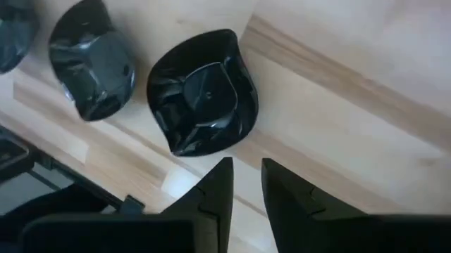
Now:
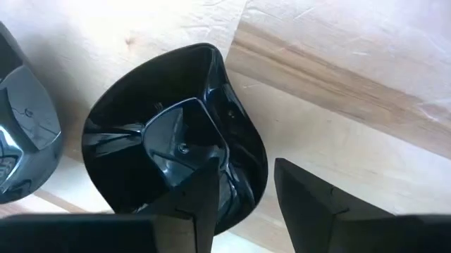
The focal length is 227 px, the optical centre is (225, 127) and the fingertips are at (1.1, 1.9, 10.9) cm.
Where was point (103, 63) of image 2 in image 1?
[161, 34]
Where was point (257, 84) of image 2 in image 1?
[259, 56]
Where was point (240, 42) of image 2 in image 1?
[251, 28]
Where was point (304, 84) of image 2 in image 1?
[289, 59]
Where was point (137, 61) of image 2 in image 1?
[184, 35]
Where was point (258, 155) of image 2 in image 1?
[254, 102]
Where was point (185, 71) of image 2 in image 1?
[215, 45]
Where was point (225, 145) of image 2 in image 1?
[235, 93]
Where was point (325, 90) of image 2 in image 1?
[302, 64]
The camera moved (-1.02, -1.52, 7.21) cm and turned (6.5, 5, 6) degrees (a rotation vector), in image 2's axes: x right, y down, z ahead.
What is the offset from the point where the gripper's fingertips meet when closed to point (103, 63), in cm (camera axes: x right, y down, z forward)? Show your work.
In image 1: (161, 34)
Lens distortion: small
With the camera's turn undone = (161, 34) rotated by (-6.5, -5, -6) degrees = (134, 69)
Parallax in x = 134 - 103 = 31 px
Pixels from centre = 134 - 225 = -91 px
Depth = (focal length × move right - pixels from centre × move ahead) / parallax = (227 × (-1.02) - (-91) × 7.21) / 31 = (-231.54 - (-656.11)) / 31 = 424.57 / 31 = 13.7 cm
Right of the camera = (x - centre x) × depth / focal length = (103 - 225) × 13.7 / 227 = -7.4 cm
Down from the camera = (y - centre y) × depth / focal length = (63 - 127) × 13.7 / 227 = -3.9 cm
From the fingertips = (right, down, depth) - fingertips = (-7.4, -3.9, 13.7) - (1.1, 1.9, 10.9) = (-8.5, -5.8, 2.8) cm
Between the fingers? no
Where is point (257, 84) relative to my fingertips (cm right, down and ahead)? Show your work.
In image 1: (259, 56)
Lens distortion: small
With the camera's turn undone = (259, 56) rotated by (-6.5, -5, -6) degrees = (232, 82)
Parallax in x = 232 - 257 = -25 px
Pixels from centre = 232 - 225 = 7 px
Depth = (focal length × move right - pixels from centre × move ahead) / parallax = (227 × (-1.02) - 7 × 7.21) / (-25) = (-231.54 - 50.47) / (-25) = -282.01 / (-25) = 11.3 cm
Right of the camera = (x - centre x) × depth / focal length = (257 - 225) × 11.3 / 227 = 1.6 cm
Down from the camera = (y - centre y) × depth / focal length = (84 - 127) × 11.3 / 227 = -2.1 cm
From the fingertips = (right, down, depth) - fingertips = (1.6, -2.1, 11.3) - (1.1, 1.9, 10.9) = (0.5, -4.0, 0.4) cm
Between the fingers? no
